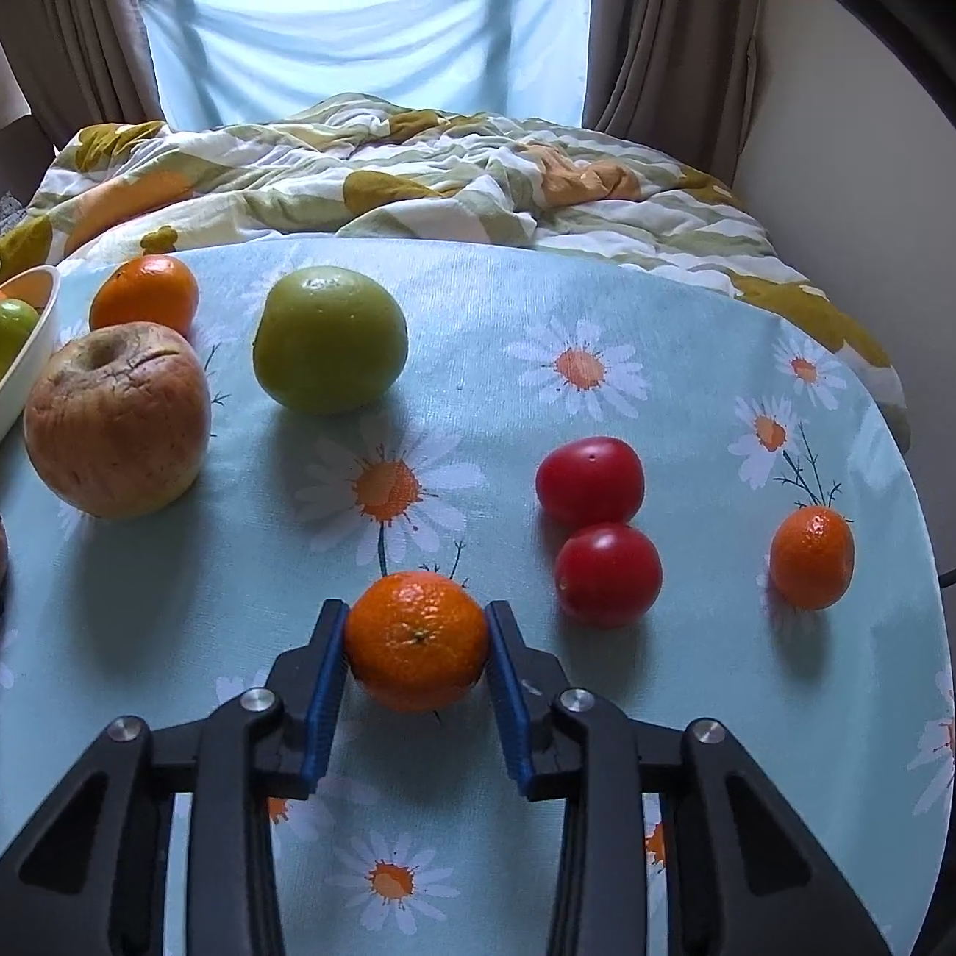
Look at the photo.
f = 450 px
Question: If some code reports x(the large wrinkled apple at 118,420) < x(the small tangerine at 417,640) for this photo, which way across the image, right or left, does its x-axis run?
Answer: right

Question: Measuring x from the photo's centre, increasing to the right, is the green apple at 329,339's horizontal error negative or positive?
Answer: negative

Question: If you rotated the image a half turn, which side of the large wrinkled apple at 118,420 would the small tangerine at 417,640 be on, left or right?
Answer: left

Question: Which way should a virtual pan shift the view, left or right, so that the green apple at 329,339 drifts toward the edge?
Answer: right

